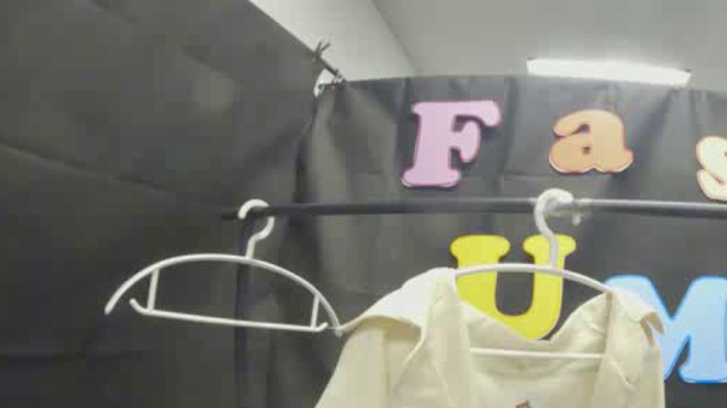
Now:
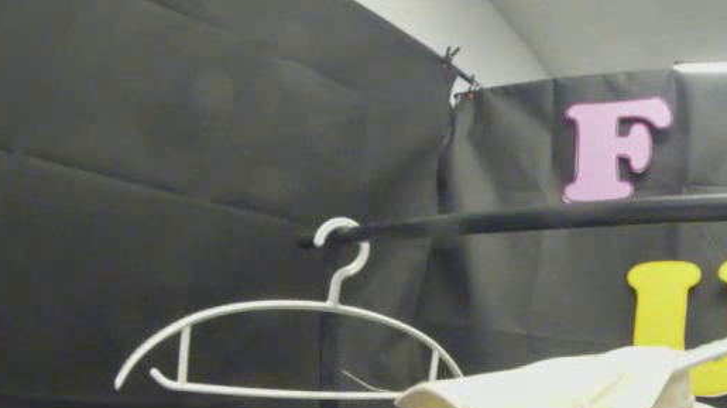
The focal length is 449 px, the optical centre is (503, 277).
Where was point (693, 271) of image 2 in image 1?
[504, 243]
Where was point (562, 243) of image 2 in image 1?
[397, 219]
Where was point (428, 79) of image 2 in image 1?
[298, 71]
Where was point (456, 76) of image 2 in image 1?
[323, 69]
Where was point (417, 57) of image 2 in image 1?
[291, 51]
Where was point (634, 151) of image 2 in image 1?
[465, 144]
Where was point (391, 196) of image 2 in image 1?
[257, 175]
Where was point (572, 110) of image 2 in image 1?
[417, 107]
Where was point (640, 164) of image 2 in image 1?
[468, 155]
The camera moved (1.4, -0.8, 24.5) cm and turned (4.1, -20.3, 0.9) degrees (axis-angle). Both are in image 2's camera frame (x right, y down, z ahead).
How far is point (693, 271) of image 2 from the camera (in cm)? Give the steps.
Match in image 1: (504, 243)
Lens distortion: too large to triangulate
Depth by eye ≈ 87.7 cm
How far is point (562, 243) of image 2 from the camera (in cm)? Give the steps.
Match in image 1: (397, 219)
Lens distortion: too large to triangulate
Depth by eye ≈ 102.2 cm
